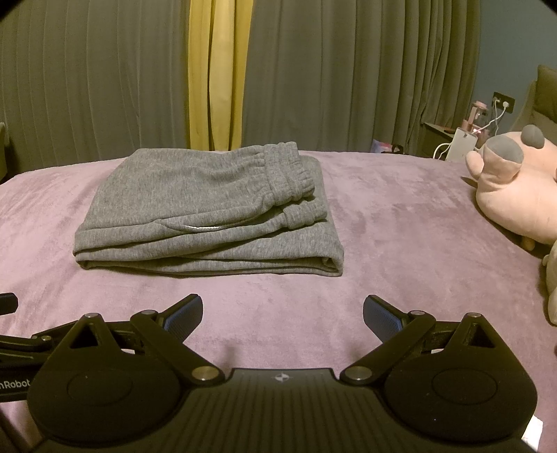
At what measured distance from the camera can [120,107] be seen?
94.9cm

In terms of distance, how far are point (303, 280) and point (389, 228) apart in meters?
0.186

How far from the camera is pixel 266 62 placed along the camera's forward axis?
1008mm

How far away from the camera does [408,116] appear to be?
1.232 m

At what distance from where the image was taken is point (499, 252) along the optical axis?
13.99 inches

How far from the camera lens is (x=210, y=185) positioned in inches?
13.96

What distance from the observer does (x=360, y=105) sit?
117.8 cm

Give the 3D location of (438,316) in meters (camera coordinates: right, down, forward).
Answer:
(0.188, 0.095, 0.261)

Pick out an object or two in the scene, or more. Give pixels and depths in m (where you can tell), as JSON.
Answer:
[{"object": "elastic waistband", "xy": [285, 170], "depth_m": 0.343}, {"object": "yellow strip", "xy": [216, 69], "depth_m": 0.976}, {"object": "pink plush toy", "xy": [515, 187]}]

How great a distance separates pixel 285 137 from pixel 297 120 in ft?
0.352

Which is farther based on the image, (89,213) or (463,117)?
(463,117)

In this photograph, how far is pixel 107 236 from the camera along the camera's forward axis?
0.257 m

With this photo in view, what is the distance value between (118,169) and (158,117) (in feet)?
2.872

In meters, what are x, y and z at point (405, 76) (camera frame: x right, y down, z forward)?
(0.672, -0.886, 1.096)

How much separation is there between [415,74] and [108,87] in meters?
1.592

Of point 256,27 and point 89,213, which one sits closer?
point 89,213

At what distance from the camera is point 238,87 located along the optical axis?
41.90 inches

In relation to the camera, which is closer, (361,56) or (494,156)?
(494,156)
